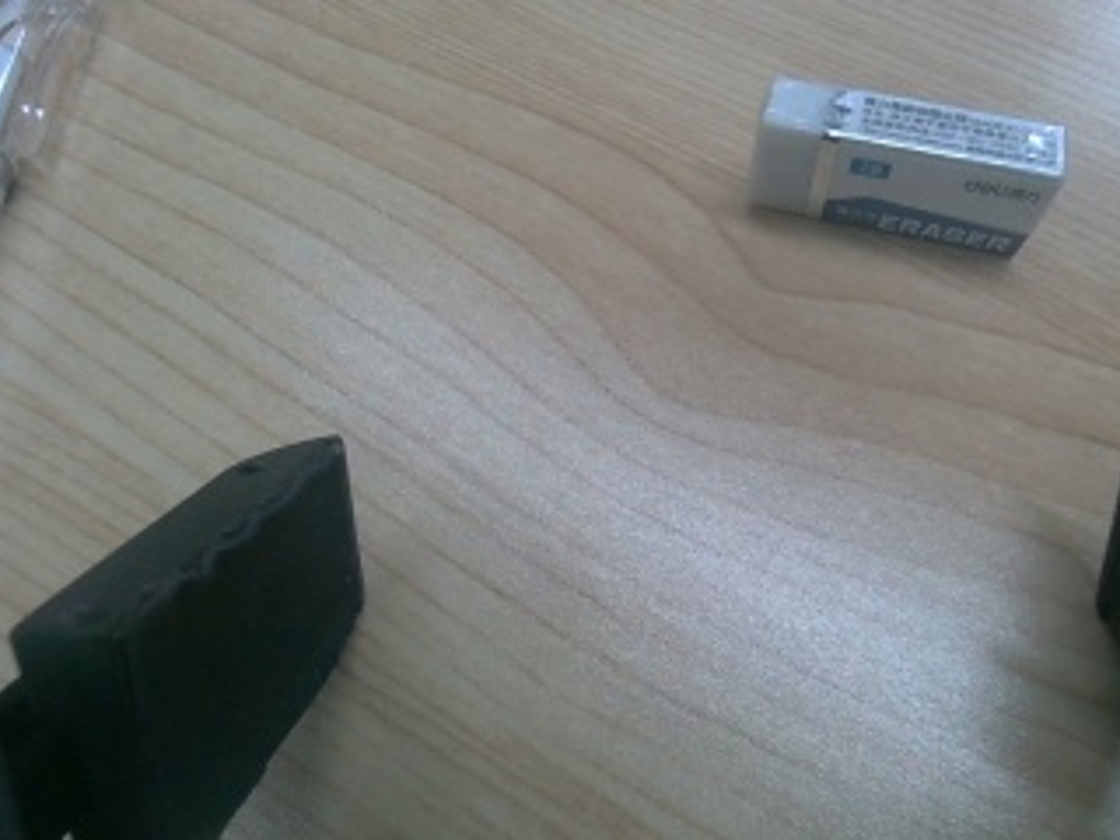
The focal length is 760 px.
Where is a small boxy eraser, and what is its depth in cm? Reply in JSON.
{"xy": [904, 166], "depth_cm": 10.8}
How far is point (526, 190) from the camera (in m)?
0.127
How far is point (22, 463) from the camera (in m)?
0.105
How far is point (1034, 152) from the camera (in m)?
0.105
